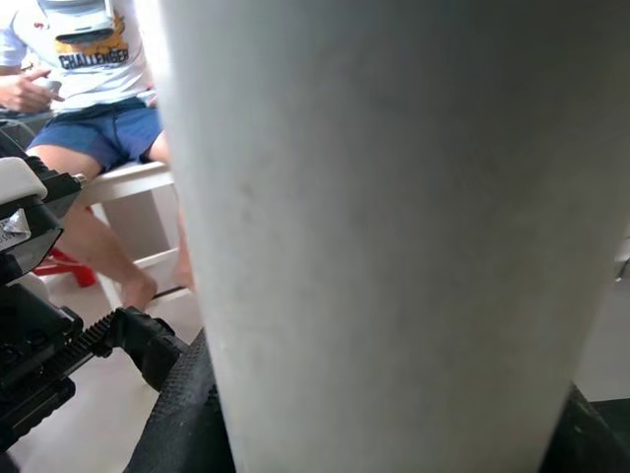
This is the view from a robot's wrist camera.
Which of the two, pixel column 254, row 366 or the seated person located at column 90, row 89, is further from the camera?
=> seated person located at column 90, row 89
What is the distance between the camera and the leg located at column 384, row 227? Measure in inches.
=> 1.9
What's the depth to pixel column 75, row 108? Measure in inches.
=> 39.9
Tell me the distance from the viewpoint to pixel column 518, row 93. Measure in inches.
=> 1.6
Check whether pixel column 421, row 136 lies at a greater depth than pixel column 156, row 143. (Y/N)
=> N
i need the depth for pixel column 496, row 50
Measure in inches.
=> 1.6
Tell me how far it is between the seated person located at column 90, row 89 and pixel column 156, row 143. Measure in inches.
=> 8.9
